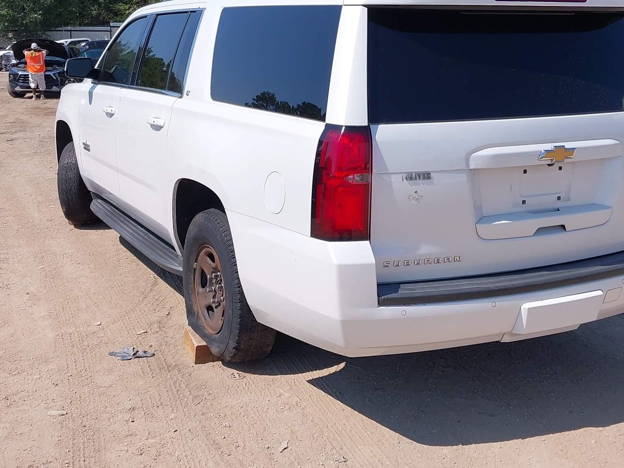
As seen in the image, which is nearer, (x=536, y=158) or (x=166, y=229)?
(x=536, y=158)

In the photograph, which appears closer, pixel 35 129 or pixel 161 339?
pixel 161 339

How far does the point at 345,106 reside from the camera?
11.5ft

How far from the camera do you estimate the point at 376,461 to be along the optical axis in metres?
3.78

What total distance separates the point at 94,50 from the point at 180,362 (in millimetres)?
24557

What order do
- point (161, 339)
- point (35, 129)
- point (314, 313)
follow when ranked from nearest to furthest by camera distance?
1. point (314, 313)
2. point (161, 339)
3. point (35, 129)

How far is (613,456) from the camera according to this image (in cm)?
384

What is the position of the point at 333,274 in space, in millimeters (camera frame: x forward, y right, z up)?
(3497, 91, -171)

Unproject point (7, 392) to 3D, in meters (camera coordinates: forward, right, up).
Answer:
(4.35, -1.63, -0.85)

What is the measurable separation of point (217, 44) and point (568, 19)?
1917 millimetres

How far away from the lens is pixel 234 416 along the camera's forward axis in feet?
13.7

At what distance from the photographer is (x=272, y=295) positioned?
12.8 ft

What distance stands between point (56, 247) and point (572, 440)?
4.85m

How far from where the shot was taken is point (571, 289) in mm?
3888

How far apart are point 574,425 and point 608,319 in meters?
1.67

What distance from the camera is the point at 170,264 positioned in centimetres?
509

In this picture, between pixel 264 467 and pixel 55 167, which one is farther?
pixel 55 167

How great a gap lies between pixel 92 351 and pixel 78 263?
1.96m

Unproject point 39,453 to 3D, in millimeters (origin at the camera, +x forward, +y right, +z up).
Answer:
(3773, -1255, -1013)

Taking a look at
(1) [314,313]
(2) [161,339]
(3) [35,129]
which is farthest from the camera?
(3) [35,129]

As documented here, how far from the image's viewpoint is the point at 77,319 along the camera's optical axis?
545cm

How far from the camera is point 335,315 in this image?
11.6 ft

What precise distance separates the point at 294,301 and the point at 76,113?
401cm
